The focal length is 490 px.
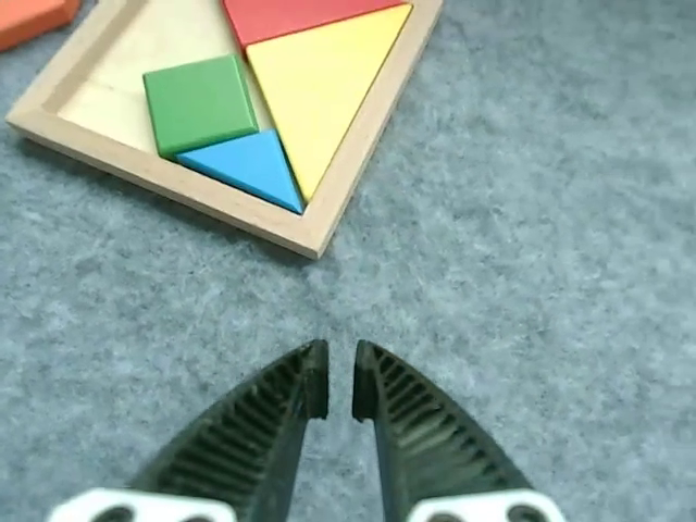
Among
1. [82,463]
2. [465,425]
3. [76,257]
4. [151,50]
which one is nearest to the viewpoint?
[465,425]

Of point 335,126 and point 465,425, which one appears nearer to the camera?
point 465,425

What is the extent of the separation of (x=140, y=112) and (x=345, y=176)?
8.0cm

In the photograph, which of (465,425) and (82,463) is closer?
(465,425)

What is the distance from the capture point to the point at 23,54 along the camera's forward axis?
0.615ft

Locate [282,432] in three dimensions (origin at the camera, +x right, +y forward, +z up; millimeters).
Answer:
(-15, 93, -32)

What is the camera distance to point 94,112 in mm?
177

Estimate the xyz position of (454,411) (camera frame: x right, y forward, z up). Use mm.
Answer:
(19, 100, -31)

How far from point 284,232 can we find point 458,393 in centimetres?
7.4

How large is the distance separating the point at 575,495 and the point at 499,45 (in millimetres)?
166

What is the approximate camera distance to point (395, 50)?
18.4cm

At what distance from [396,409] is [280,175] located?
0.093 m

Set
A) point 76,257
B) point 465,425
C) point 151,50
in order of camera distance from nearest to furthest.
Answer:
point 465,425, point 76,257, point 151,50

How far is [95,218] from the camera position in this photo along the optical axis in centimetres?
16.7

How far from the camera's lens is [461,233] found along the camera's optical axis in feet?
0.557

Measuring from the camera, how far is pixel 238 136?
16.9 cm

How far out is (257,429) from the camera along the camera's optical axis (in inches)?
3.63

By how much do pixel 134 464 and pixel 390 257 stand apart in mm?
99

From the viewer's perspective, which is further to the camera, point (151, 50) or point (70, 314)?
point (151, 50)

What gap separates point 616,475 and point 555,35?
16.6 cm

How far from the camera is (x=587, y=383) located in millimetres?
155

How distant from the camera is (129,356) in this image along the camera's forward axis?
15.1cm

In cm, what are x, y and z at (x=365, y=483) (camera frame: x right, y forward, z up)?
(0.1, 14.2, -6.4)
